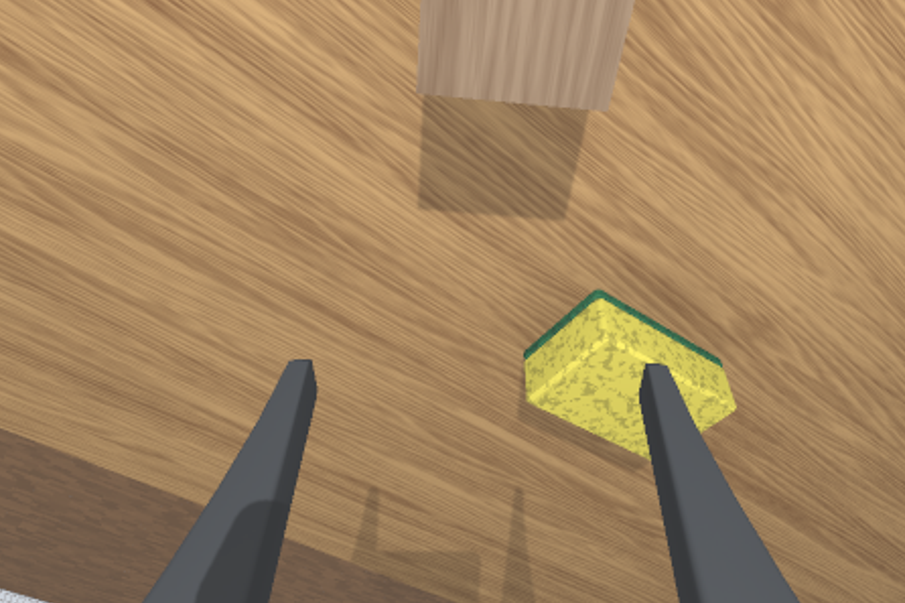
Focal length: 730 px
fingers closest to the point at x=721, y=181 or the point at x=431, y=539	the point at x=721, y=181
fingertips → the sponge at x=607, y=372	22.6 cm
